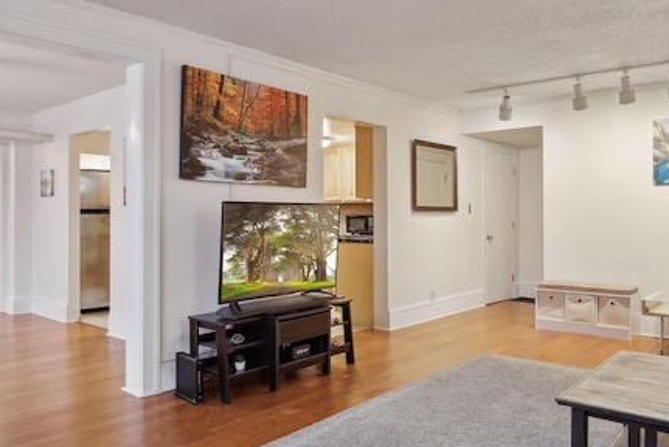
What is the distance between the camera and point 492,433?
297 centimetres

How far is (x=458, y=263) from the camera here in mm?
6804

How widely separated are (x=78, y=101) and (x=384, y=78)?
3.43 m

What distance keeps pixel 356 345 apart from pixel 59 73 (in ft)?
12.0

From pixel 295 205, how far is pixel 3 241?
4.68m

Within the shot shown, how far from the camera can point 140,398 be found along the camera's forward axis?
3.57m

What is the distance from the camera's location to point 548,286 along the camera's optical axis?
19.2 feet

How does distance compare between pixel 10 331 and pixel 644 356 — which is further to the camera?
pixel 10 331

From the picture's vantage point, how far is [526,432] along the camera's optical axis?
2.99 metres

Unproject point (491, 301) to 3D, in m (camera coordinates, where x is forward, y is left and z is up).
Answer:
(7.49, -2.16, -1.08)

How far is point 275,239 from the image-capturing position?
400 centimetres

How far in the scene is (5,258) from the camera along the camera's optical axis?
6.74m

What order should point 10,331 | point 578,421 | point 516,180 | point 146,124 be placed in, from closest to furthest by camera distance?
point 578,421, point 146,124, point 10,331, point 516,180

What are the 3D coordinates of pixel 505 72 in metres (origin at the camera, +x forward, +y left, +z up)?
(5.04, -1.57, 1.39)

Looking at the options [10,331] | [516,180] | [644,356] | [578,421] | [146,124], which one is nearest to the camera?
[578,421]

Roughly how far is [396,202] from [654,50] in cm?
263

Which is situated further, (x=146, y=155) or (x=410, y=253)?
(x=410, y=253)

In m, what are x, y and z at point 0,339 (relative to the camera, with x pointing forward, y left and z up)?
(5.27, 3.27, -1.13)

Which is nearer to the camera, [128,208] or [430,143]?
[128,208]

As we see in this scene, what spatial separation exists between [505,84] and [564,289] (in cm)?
221

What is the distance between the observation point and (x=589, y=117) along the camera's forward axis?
234 inches

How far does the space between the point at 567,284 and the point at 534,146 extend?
2926 mm

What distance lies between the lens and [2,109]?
650 cm
